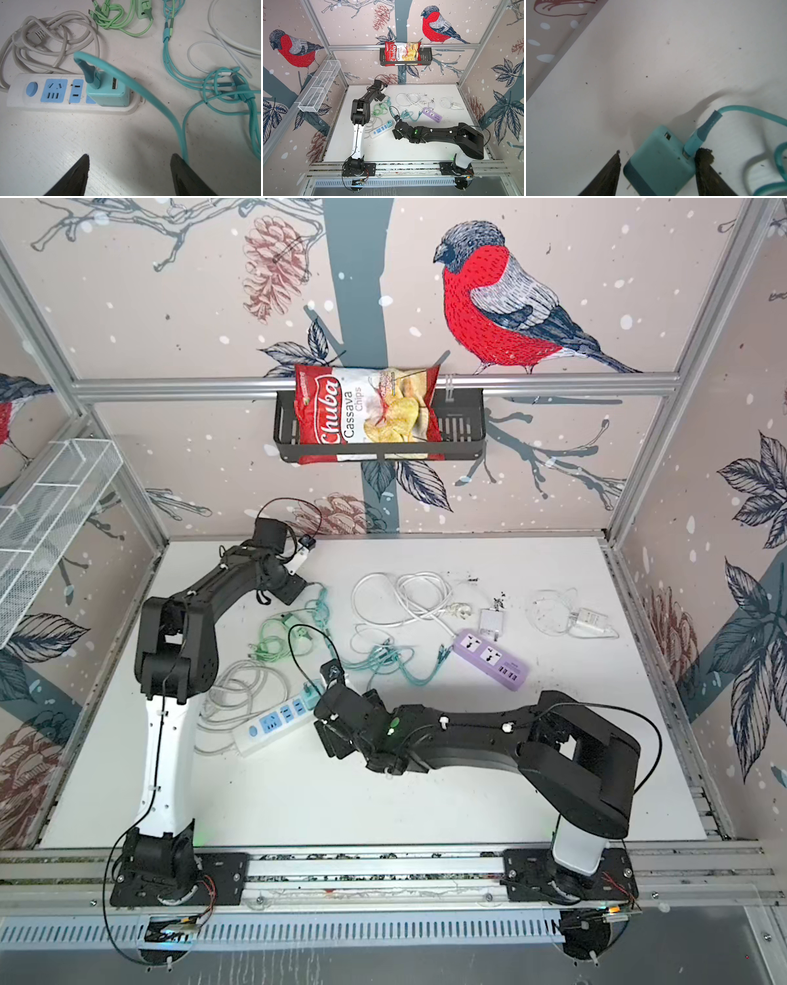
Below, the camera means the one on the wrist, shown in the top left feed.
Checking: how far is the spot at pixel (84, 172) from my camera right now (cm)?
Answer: The camera is 8.5 cm from the spot at pixel (84, 172).
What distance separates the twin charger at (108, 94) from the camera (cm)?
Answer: Its depth is about 10.5 cm.
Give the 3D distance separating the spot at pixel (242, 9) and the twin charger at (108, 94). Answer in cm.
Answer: ~32.0 cm
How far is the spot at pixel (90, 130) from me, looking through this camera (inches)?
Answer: Approximately 6.6 in.
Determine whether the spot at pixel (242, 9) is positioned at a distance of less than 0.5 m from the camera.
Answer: yep
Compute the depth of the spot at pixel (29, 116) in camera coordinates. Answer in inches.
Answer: About 7.1 in.
